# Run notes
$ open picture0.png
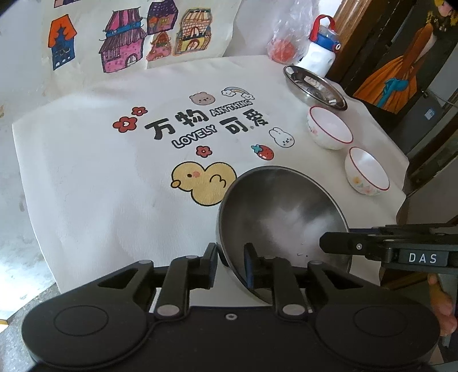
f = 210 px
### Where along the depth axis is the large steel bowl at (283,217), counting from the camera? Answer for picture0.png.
19.6 centimeters

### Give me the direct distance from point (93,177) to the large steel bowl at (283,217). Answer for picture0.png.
19.5 centimeters

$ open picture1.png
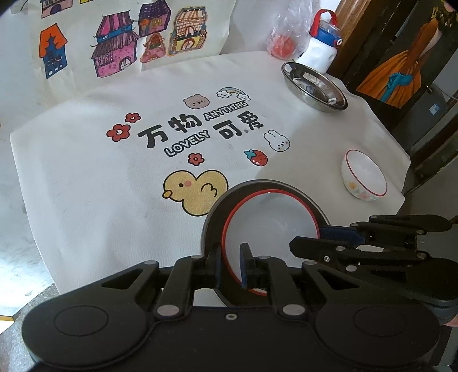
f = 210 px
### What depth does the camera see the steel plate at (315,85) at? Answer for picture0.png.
44.0 centimeters

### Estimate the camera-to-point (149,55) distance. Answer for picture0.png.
29.5 centimeters

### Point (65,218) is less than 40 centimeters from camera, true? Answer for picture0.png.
yes

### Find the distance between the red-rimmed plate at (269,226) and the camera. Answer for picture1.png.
18.4 centimeters

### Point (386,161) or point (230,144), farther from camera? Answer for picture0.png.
point (386,161)

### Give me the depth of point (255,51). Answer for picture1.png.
46.1 centimeters

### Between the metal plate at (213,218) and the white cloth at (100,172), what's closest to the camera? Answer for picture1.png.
the metal plate

